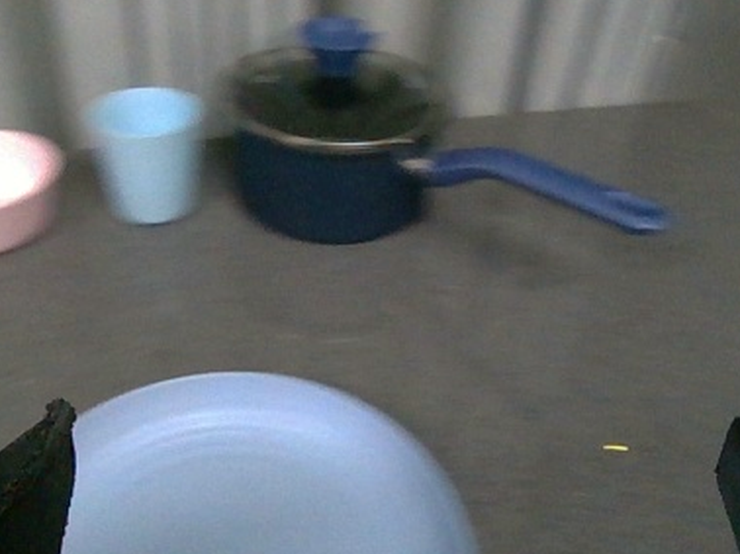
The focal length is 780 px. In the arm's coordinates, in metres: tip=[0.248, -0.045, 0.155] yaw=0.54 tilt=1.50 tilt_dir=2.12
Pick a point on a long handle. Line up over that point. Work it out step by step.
Long handle: at (451, 167)
Going straight down, the gripper lands: below the picture
Gap right in the picture ≈ 0.072 m
Gap up in the picture ≈ 0.399 m
Picture right, in the arm's axes = (cos(yaw), sin(yaw)) = (cos(0.54), sin(0.54)) = (0.858, 0.514)
Picture up, in the arm's axes = (-sin(yaw), cos(yaw)) = (-0.514, 0.858)
Move = gap right · picture right + gap up · picture up = 0.072 · (0.858, 0.514) + 0.399 · (-0.514, 0.858) = (-0.143, 0.379) m
Goal = tip + move = (0.248, -0.045) + (-0.143, 0.379) = (0.105, 0.334) m
Distance to move = √((-0.143)² + 0.379²) = 0.405 m
Lined up before the move (within 0.02 m)? 0.405 ≥ 0.02, so no
